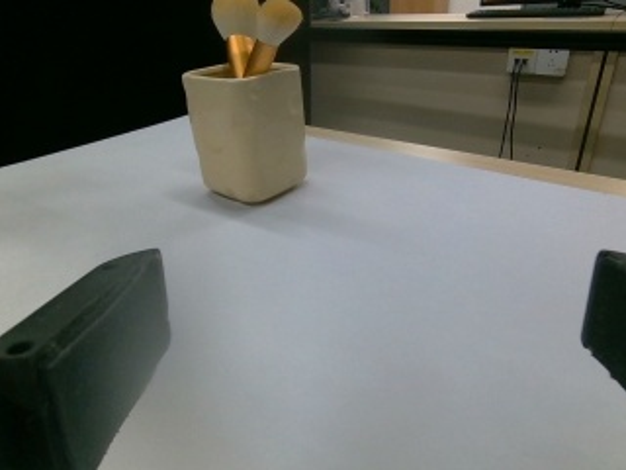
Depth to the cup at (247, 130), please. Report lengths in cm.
Approx. 34.6 cm.

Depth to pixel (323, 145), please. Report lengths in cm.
Approx. 51.8 cm.

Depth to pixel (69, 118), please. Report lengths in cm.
Approx. 85.8 cm.

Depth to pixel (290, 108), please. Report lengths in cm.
Approx. 36.7 cm.

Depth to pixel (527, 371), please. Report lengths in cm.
Approx. 19.9 cm.

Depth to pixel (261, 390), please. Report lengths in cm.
Approx. 20.3 cm.

